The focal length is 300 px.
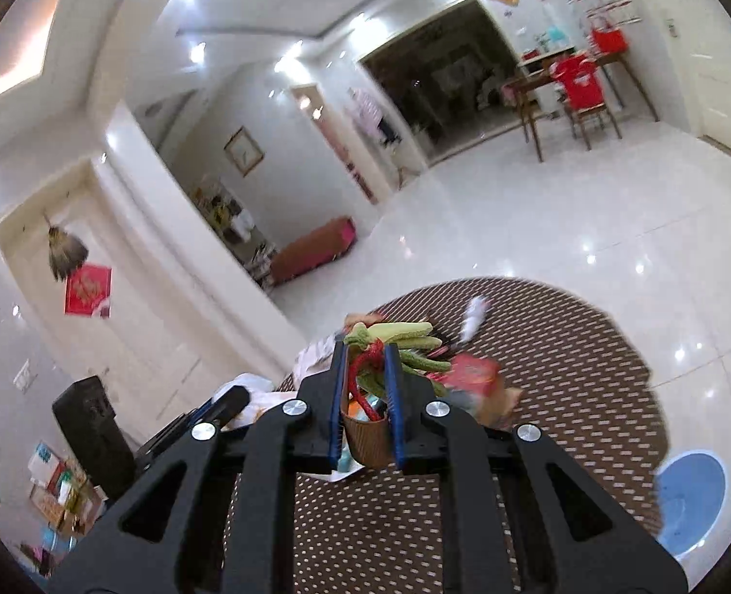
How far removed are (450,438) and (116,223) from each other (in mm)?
2129

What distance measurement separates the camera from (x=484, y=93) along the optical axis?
3.659 metres

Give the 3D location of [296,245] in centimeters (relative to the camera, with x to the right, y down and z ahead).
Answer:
(-81.7, -61.4, 345.6)

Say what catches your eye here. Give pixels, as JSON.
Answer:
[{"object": "green leafy sprig", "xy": [404, 340]}]

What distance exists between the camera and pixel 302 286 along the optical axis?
3.246 meters

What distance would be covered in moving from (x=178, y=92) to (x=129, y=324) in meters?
2.313

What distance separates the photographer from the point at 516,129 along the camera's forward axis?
3292mm

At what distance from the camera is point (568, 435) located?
179 millimetres

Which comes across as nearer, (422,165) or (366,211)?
(366,211)

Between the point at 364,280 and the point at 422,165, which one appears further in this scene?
the point at 422,165

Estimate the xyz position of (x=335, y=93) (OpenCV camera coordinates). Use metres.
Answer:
(-0.440, -2.941, 3.600)

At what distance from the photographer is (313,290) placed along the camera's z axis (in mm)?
2939

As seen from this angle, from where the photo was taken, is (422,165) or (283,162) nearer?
(283,162)

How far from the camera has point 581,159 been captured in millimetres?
1737

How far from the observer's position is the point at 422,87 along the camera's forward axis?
3.852 meters

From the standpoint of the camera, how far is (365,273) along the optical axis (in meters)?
2.508

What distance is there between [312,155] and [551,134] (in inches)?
105.56

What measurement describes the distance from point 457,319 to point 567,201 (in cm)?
175.9
